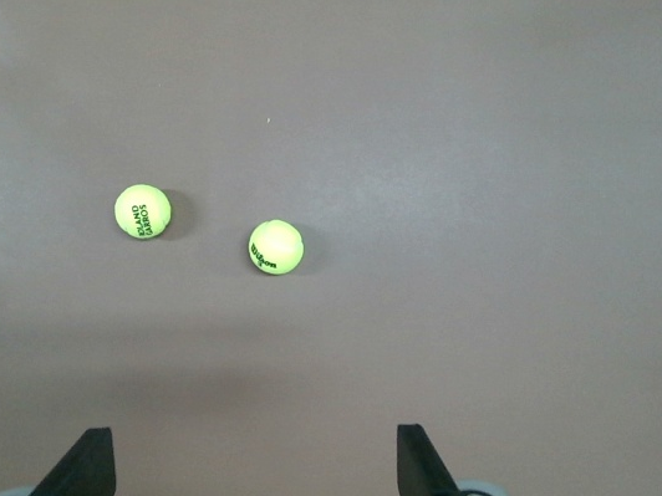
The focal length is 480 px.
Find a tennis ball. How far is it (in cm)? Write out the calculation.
Location: (142, 210)
Opposite edges: (119, 195), (165, 226)
Apparent size = √((165 − 119)² + (226 − 195)²) = 55 px
Actual size ≈ 6.5 cm
Distance = focal length × actual size / apparent size = 480 × 6.5 / 55 = 56.7 cm
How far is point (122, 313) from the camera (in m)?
0.646
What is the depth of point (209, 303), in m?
0.644
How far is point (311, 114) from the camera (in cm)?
63.5
